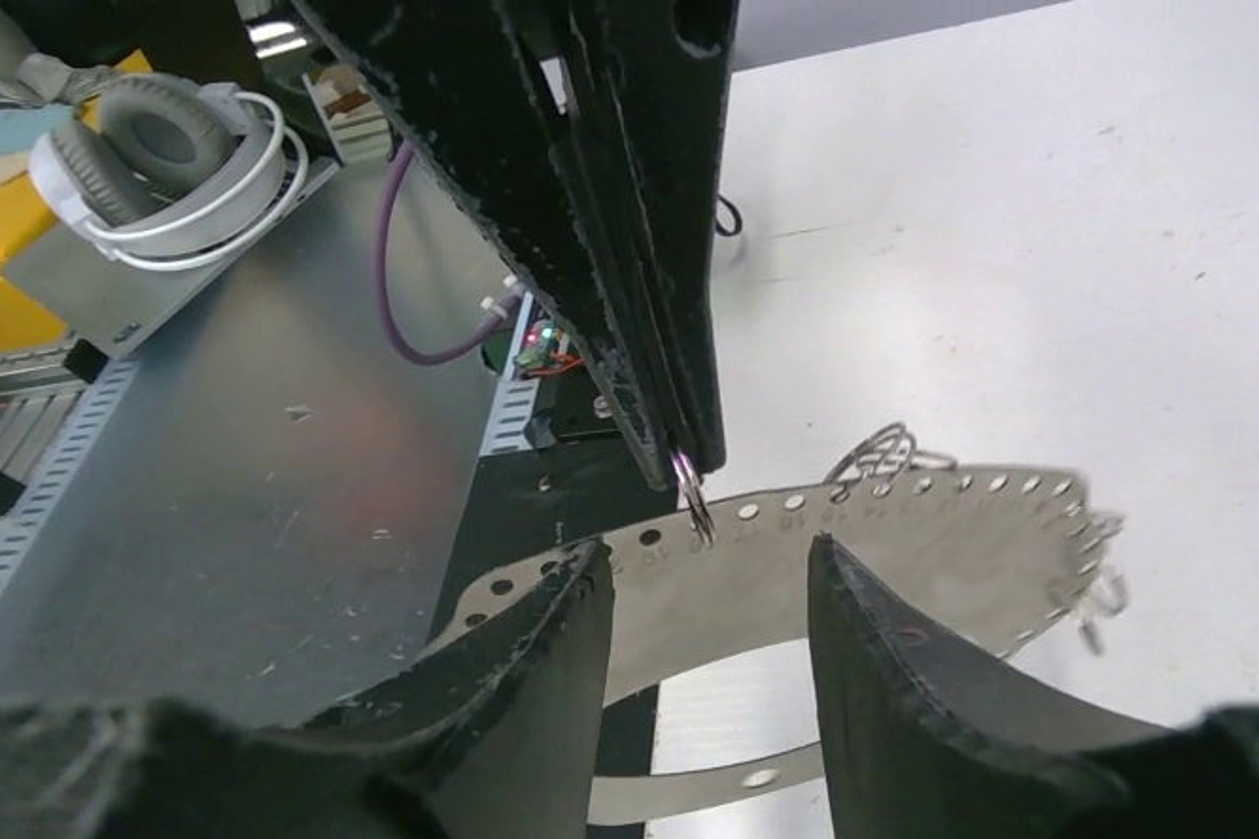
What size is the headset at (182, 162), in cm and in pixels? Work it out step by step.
Actual size ~ 18.6 cm
Opposite edges: (84, 237), (266, 98)
Size in the image = sqrt((266 - 84)**2 + (237 - 98)**2) = 229 px
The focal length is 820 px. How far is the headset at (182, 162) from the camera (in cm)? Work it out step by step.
Distance = focal length * actual size / size in the image = 820 * 18.6 / 229 = 66.6 cm
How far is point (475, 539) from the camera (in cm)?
44.2
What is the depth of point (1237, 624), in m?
0.316
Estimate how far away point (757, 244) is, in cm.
51.9
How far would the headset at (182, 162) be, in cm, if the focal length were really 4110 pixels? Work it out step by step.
Distance = focal length * actual size / size in the image = 4110 * 18.6 / 229 = 333.8 cm
